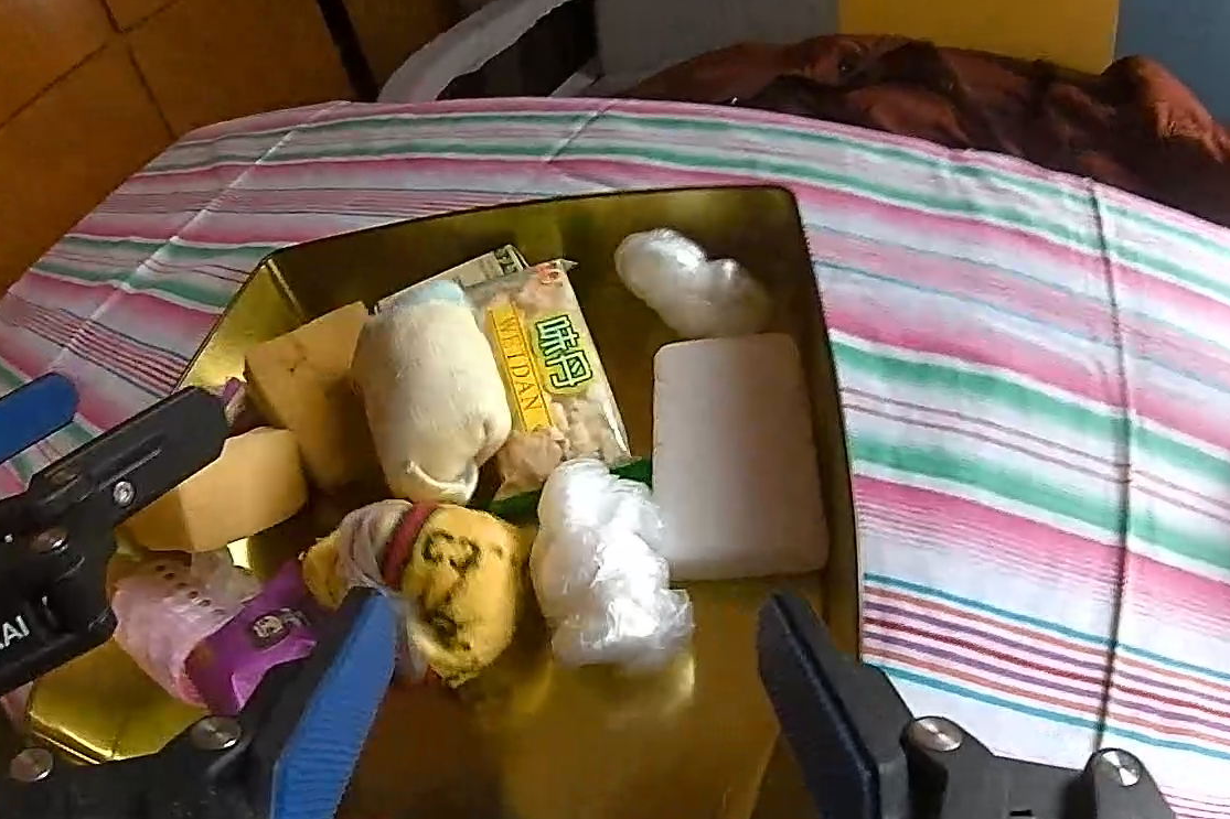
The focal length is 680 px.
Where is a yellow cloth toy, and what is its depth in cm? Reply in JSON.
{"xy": [457, 562], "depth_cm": 18.6}
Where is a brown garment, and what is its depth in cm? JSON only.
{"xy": [1045, 130], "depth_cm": 51.8}
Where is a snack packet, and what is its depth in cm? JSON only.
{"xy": [562, 398], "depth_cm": 25.3}
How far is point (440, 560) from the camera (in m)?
0.185
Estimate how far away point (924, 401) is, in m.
0.247
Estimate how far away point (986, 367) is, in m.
0.250
